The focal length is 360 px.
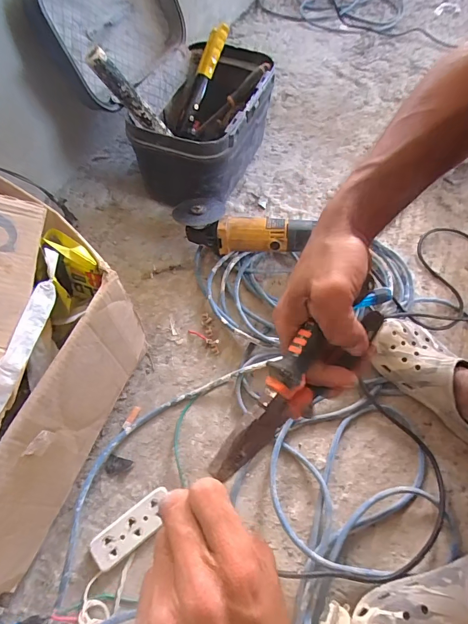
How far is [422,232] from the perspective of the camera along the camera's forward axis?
0.744m

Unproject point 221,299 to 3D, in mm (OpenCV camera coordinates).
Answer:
(-23, -23, 646)

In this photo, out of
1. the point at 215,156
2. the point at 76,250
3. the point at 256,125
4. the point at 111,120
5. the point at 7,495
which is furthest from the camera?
the point at 111,120

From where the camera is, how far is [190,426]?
1.796ft

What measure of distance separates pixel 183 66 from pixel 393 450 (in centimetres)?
82.2

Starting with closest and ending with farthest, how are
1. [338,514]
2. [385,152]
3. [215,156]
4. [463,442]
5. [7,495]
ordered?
[385,152] → [7,495] → [338,514] → [463,442] → [215,156]

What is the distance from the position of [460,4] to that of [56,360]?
169.1 centimetres

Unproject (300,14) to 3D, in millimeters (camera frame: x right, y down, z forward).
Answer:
(210, -939, 1149)

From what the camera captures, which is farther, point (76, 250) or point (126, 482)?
point (126, 482)

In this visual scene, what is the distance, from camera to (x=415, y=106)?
28.9cm

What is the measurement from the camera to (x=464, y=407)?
20.24 inches

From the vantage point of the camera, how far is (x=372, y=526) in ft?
1.614

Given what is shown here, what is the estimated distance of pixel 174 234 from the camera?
0.741m

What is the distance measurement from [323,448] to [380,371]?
15.1 centimetres

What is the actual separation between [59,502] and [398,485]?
451 mm

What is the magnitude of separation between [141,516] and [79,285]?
31.4 centimetres

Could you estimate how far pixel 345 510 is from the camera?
495mm

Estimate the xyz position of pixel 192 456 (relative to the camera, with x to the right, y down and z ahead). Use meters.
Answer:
(-0.060, 0.209, 0.528)

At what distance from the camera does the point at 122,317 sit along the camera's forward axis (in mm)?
474

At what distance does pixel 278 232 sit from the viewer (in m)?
0.655

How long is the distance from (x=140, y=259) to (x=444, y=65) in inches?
21.68

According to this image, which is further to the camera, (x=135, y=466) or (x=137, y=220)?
(x=137, y=220)

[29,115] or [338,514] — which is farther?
[29,115]
